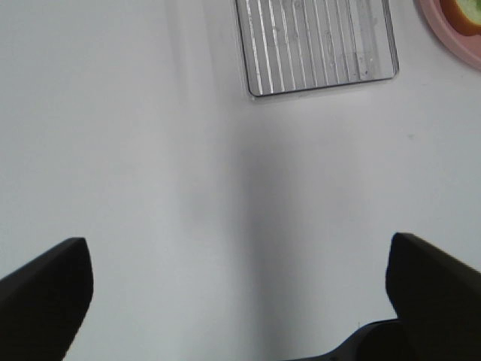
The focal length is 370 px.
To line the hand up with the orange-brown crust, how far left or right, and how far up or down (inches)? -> Right 9 inches; up 3 inches
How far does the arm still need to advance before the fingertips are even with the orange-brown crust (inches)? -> Approx. 11 inches
